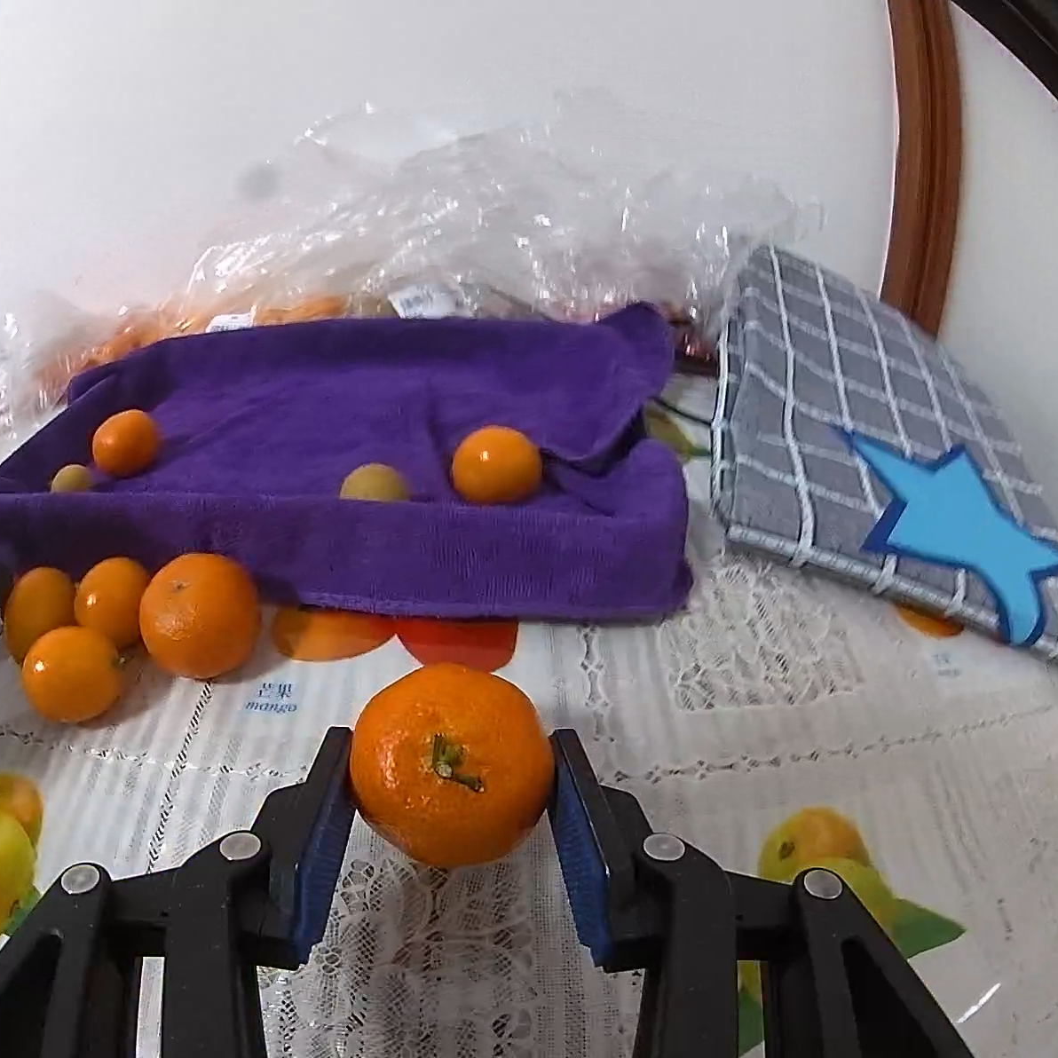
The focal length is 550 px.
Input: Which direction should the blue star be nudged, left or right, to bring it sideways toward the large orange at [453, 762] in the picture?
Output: Left.
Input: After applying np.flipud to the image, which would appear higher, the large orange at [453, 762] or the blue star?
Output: The large orange.
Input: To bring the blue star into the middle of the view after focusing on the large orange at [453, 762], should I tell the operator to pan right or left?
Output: Right.
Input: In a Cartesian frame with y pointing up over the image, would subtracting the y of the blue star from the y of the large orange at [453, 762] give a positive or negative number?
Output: Negative.
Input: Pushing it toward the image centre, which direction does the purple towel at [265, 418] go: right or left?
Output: Right.
